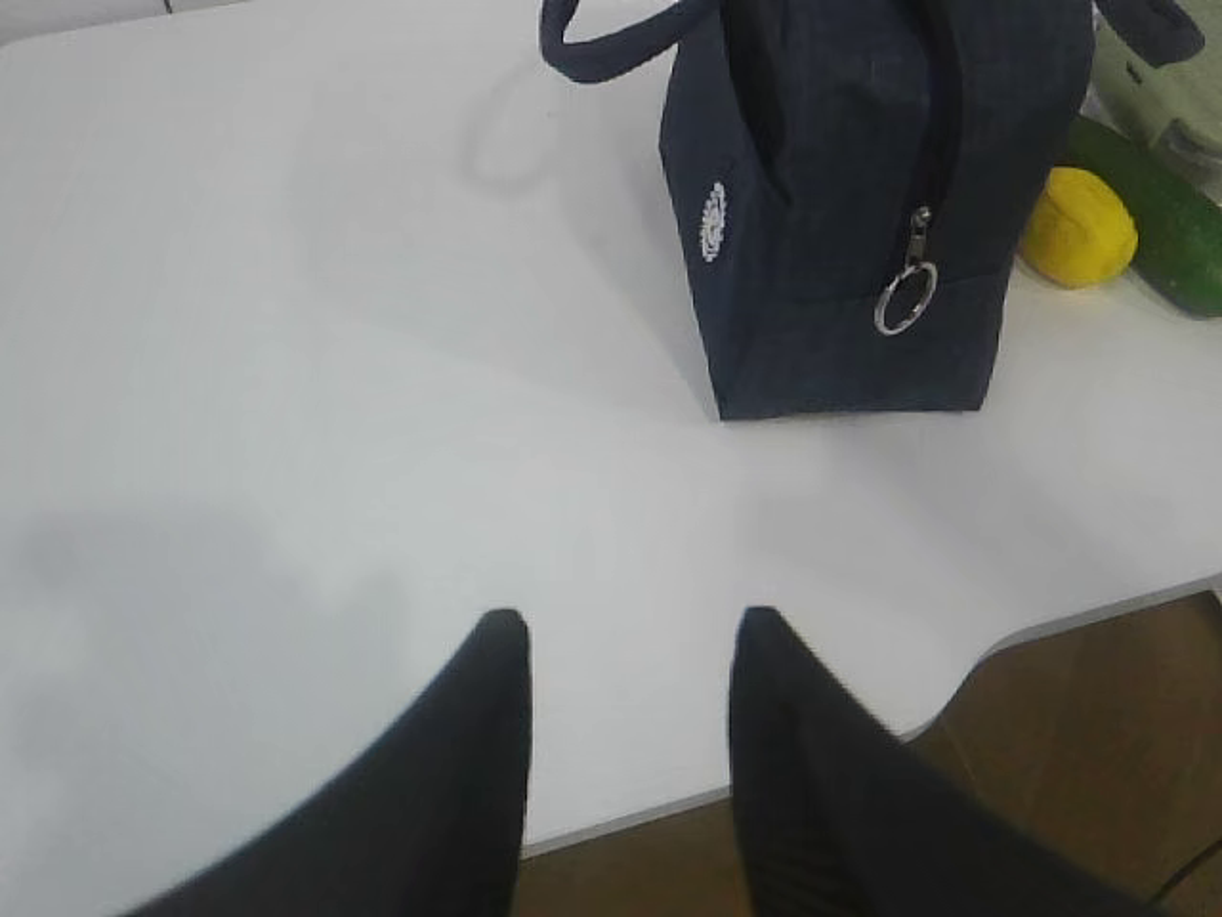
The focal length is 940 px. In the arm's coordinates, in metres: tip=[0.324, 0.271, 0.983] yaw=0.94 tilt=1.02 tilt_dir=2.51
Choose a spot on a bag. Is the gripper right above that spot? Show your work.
Bag: pixel (860, 191)
Spot straight below the gripper: below the image
Offset right in the image ~ 0.080 m
Offset up in the image ~ 0.213 m
Image right, in the arm's axes = (cos(yaw), sin(yaw)) = (cos(0.94), sin(0.94)) = (0.590, 0.808)
Image up, in the arm's axes = (-sin(yaw), cos(yaw)) = (-0.808, 0.590)
Move = offset right * image right + offset up * image up = 0.080 * (0.590, 0.808) + 0.213 * (-0.808, 0.590) = (-0.125, 0.190) m
New position = tip + move = (0.324, 0.271) + (-0.125, 0.190) = (0.199, 0.461) m
Distance to move = sqrt((-0.125)**2 + 0.190**2) = 0.227 m
Lined up (within 0.02 m)? 0.227 >= 0.02, so no
